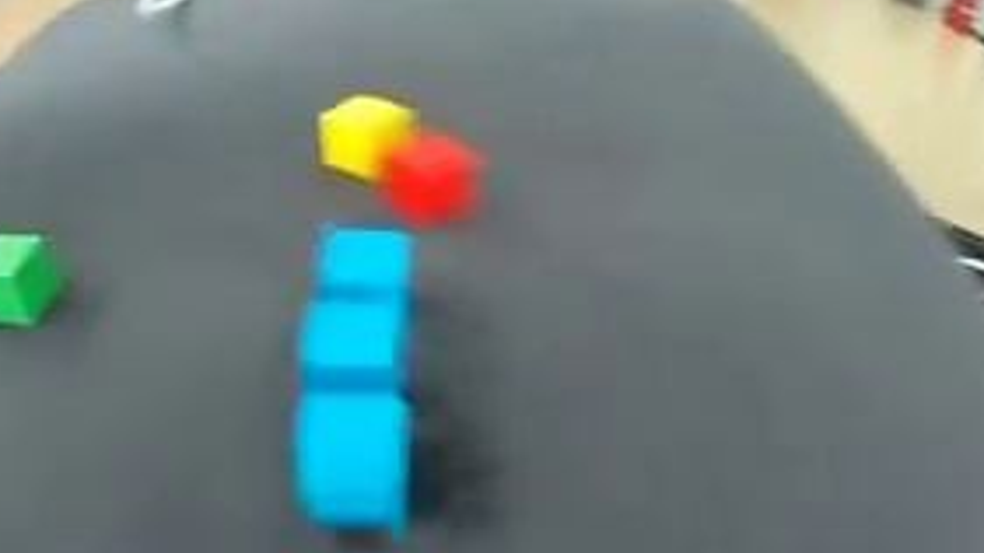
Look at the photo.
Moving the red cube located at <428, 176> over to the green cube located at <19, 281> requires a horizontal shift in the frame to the left.
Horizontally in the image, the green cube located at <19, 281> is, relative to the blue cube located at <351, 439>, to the left.
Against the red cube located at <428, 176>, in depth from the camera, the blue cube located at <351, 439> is closer.
